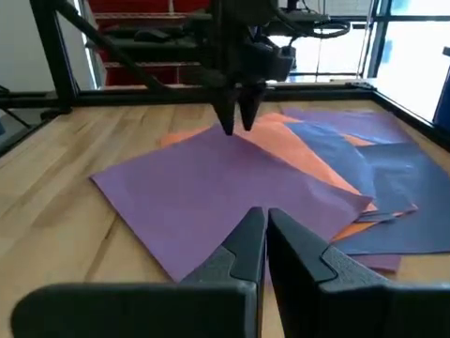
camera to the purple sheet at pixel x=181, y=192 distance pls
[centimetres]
39.5 cm
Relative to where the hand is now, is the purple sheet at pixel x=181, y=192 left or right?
left
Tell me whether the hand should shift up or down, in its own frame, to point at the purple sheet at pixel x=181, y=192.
down
